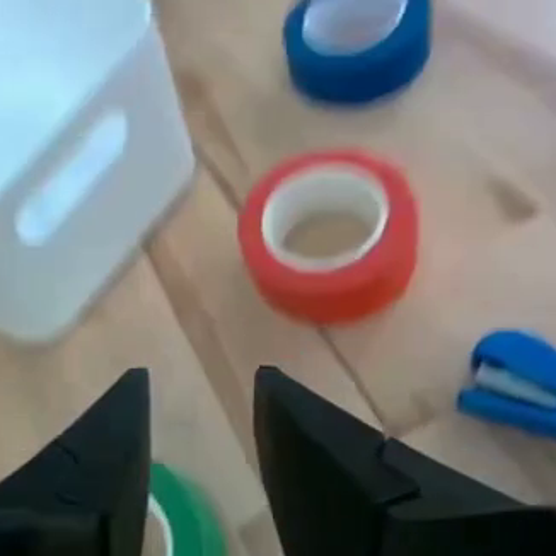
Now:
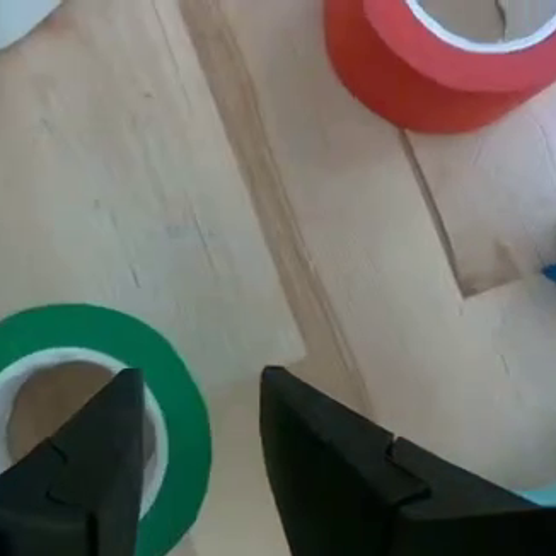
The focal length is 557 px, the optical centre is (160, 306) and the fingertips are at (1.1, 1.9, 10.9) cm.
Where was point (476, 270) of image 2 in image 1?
[399, 418]
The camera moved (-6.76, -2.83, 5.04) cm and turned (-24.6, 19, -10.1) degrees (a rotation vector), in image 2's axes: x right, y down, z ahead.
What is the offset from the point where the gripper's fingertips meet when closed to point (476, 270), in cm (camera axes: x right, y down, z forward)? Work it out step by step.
Match in image 1: (399, 418)
Lens distortion: small
With the camera's turn undone = (399, 418) rotated by (24.6, -19, 10.1) degrees = (199, 196)
Shift in x = 199 - 476 = -277 px
Pixels from centre = 199 - 160 = 39 px
Depth = (focal length * move right - pixels from centre * move ahead) / shift = (557 * (-6.76) - 39 * 5.04) / (-277) = (-3765.32 - 196.56) / (-277) = -3961.88 / (-277) = 14.3 cm
Right of the camera = (x - centre x) * depth / focal length = (476 - 160) * 14.3 / 557 = 8.1 cm
Down from the camera = (y - centre y) * depth / focal length = (270 - 306) * 14.3 / 557 = -0.9 cm
From the fingertips = (right, down, depth) - fingertips = (8.1, -0.9, 14.3) - (1.1, 1.9, 10.9) = (7.0, -2.8, 3.4) cm
Would closing now pinch that exact spot? no
